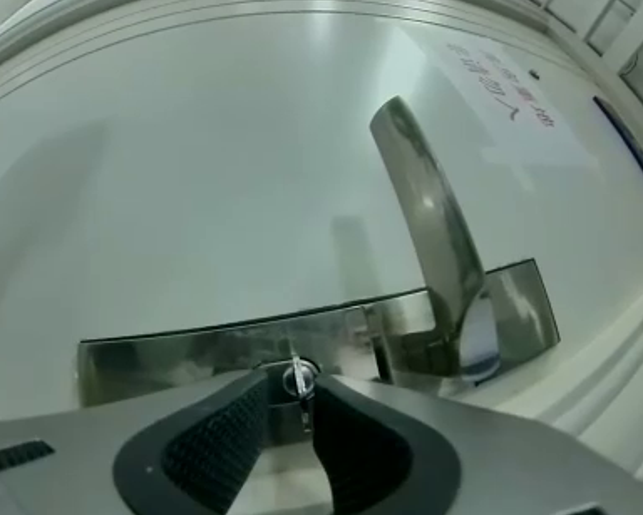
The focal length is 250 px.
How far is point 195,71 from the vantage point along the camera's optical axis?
218mm

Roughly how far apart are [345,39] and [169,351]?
1.280 ft

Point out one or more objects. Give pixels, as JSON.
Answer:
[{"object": "key", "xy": [297, 378]}]

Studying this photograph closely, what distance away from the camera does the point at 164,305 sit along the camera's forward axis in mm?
136

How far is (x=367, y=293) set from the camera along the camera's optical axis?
0.508 feet

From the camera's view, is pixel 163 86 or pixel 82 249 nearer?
pixel 82 249

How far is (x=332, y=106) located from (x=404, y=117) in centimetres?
12.7

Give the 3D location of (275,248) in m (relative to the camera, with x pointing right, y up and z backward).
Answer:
(-0.029, 0.006, -0.158)

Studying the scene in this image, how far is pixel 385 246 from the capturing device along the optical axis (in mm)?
168

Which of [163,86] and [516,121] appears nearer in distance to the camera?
[163,86]

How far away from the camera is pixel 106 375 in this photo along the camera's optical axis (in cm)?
11.3

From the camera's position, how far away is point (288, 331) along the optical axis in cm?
13.8

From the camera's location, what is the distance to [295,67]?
23.2 centimetres

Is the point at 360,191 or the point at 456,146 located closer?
the point at 360,191

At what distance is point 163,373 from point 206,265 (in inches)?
2.74

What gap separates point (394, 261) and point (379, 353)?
0.060m

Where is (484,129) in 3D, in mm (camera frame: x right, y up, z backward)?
(179, 136, -233)

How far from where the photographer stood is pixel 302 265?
156 mm
